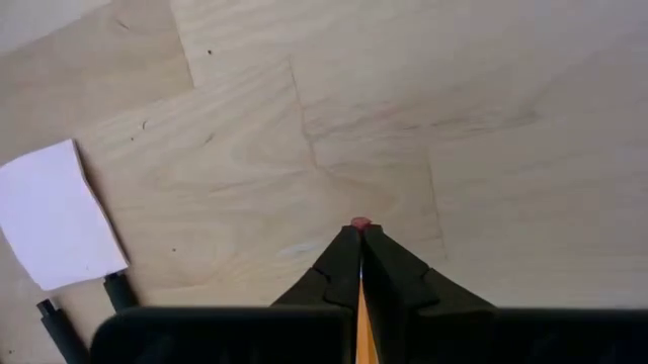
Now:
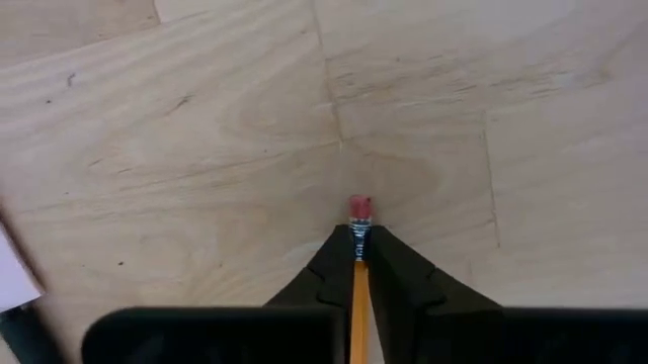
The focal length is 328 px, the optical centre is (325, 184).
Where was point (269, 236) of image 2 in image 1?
[269, 236]
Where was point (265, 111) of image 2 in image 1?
[263, 145]
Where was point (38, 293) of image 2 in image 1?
[126, 265]
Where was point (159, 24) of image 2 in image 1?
[194, 88]
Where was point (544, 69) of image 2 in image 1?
[474, 111]
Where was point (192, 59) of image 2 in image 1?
[215, 109]
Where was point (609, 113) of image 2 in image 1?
[537, 148]
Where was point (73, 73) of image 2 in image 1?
[145, 120]
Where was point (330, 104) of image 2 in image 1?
[307, 141]
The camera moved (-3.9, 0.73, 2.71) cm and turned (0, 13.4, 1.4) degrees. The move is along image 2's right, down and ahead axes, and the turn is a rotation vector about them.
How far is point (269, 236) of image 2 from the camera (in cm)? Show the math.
In image 1: (269, 236)
Lens distortion: small
Without the rotation = (269, 236) rotated by (0, -13.4, -1.4) degrees = (187, 242)
Parallax in x = 187 - 269 = -82 px
Pixels from centre = 187 - 325 = -138 px
Depth = (focal length * move right - pixels from centre * move ahead) / parallax = (328 * (-3.9) - (-138) * 2.71) / (-82) = (-1279.2 - (-373.98)) / (-82) = -905.22 / (-82) = 11.0 cm
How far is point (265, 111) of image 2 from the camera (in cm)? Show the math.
In image 1: (263, 145)
Lens distortion: small
Without the rotation = (263, 145) rotated by (0, -13.4, -1.4) degrees = (177, 145)
Parallax in x = 177 - 265 = -88 px
Pixels from centre = 177 - 325 = -148 px
Depth = (focal length * move right - pixels from centre * move ahead) / parallax = (328 * (-3.9) - (-148) * 2.71) / (-88) = (-1279.2 - (-401.08)) / (-88) = -878.12 / (-88) = 10.0 cm
